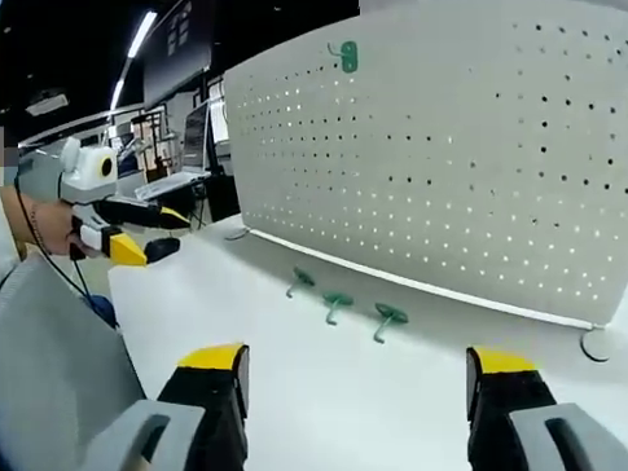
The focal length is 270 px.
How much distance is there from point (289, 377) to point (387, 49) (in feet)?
1.25

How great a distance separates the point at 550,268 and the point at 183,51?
1.02m

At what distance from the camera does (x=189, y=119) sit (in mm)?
980

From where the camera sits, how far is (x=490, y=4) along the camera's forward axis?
0.512 ft

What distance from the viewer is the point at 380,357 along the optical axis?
0.859 feet

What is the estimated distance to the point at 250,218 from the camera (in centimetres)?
61.7

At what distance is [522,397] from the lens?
6.1cm

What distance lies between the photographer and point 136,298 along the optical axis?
411mm

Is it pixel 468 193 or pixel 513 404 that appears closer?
pixel 513 404

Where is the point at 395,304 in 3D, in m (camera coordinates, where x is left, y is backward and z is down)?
(-0.104, -0.338, 0.091)

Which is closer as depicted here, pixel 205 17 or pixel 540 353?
pixel 540 353

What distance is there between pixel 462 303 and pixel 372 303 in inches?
4.76

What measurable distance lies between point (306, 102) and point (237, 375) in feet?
1.26

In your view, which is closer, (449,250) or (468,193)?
(468,193)

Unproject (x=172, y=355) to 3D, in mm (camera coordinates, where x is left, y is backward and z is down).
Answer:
(182, -289, 150)

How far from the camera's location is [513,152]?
21.1 cm

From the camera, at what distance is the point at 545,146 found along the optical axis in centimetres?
18.4
